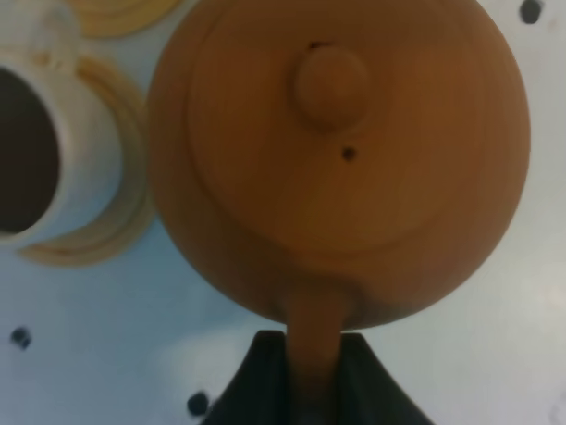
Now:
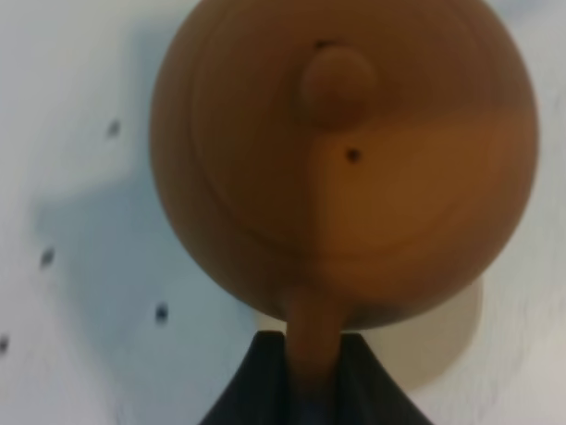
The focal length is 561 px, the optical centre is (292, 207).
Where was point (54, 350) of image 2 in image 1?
out of view
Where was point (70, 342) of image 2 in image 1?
out of view
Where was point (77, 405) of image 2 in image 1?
out of view
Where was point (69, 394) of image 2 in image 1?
out of view
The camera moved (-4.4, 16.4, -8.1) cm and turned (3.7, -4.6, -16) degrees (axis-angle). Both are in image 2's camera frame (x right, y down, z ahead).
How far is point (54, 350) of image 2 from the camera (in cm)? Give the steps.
In image 1: out of view, so can't triangulate
Estimated depth ~ 28.6 cm
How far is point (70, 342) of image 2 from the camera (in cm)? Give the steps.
In image 1: out of view, so can't triangulate
Estimated depth ~ 28.5 cm
